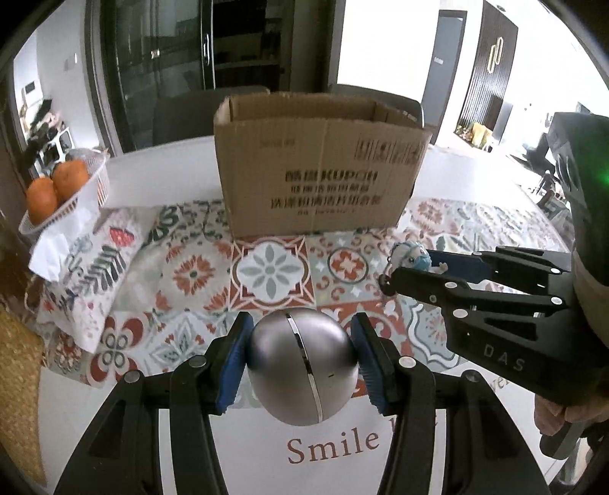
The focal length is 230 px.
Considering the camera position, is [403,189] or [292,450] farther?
[403,189]

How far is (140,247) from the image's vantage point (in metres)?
0.278

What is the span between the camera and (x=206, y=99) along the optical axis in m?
0.504

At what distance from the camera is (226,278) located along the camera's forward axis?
0.838 ft

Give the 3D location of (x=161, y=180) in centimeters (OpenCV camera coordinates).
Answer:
(-27.8, -15.6, 38.6)

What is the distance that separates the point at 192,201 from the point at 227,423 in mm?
320

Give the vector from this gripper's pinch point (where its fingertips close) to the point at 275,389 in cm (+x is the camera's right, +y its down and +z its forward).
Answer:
(-1.1, 2.1, -4.2)

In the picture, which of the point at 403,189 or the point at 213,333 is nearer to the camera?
the point at 213,333

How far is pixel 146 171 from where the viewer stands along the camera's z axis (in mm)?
414

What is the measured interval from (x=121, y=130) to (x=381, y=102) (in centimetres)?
174.3

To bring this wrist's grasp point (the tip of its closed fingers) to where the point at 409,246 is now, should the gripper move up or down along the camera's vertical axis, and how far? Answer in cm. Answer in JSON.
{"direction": "up", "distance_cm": 4.3}

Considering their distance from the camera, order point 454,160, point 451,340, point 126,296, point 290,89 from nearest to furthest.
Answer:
point 451,340 < point 126,296 < point 454,160 < point 290,89

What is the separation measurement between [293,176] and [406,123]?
0.178 meters

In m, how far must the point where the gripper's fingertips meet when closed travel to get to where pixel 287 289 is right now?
0.124

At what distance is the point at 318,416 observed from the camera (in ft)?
0.295

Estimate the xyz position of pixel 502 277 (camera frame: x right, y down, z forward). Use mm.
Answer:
(138, 12, 117)

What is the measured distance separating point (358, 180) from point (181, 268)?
23.5 centimetres

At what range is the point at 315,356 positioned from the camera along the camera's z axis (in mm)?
90

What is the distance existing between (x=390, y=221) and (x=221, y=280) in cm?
23.6

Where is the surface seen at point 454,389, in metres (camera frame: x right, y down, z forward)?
(0.055, 0.047, 0.061)

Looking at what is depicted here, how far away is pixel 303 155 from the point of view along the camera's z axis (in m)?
0.215

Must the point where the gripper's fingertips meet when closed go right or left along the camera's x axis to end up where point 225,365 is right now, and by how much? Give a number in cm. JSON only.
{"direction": "left", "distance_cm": 2.8}

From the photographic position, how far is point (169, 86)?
995mm

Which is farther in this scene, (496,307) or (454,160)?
(454,160)

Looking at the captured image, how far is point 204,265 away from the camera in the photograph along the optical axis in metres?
0.267

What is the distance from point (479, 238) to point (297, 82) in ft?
4.862

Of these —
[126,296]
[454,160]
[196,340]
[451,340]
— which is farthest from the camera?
[454,160]
